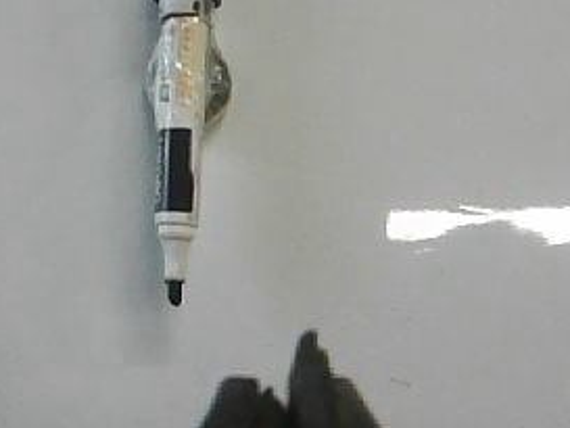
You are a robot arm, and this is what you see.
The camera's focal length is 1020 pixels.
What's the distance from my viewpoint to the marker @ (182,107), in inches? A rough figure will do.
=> roughly 13 in
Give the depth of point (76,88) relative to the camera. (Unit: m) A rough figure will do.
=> roughly 0.37 m
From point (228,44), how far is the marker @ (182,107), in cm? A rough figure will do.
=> roughly 5 cm
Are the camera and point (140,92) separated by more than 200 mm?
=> yes
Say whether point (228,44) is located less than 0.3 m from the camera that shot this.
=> no
